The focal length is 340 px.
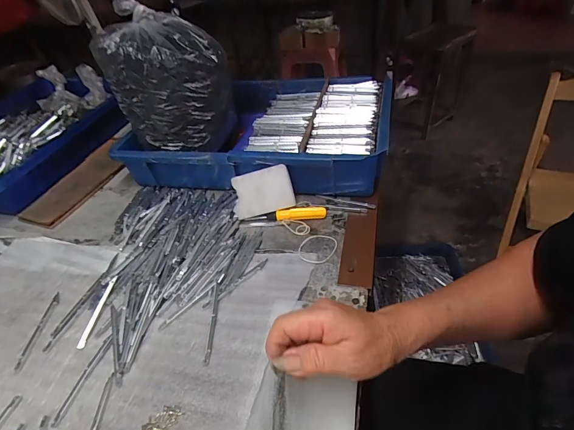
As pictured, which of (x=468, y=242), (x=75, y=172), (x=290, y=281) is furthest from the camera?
(x=468, y=242)

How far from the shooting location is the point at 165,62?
458 millimetres

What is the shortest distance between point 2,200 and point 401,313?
22.88 inches

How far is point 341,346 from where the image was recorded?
0.250 meters

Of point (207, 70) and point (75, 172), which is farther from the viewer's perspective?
point (75, 172)

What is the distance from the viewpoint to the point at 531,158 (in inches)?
36.24

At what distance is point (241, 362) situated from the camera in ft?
1.076

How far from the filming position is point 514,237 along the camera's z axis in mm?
983

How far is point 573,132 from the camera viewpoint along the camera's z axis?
136.8 cm

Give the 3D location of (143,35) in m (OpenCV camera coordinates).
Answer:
(-0.194, -0.244, 0.461)

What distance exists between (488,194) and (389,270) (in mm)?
549

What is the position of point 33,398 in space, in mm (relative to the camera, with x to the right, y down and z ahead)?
(-243, 177, 327)

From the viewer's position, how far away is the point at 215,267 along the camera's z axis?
41.2cm

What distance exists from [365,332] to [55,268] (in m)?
0.415

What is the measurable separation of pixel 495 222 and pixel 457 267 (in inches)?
9.85

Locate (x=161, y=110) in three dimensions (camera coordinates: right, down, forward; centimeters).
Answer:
(-18.2, -15.1, 49.3)

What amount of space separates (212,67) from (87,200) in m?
0.300

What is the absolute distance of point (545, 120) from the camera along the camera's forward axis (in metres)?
0.868

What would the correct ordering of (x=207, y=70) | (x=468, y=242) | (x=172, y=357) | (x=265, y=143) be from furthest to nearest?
(x=468, y=242) > (x=265, y=143) > (x=207, y=70) > (x=172, y=357)

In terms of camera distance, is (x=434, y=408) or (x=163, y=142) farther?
(x=163, y=142)

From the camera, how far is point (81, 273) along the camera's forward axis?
445mm

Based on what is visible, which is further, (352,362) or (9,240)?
(9,240)

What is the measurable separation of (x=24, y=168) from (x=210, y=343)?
42.7cm
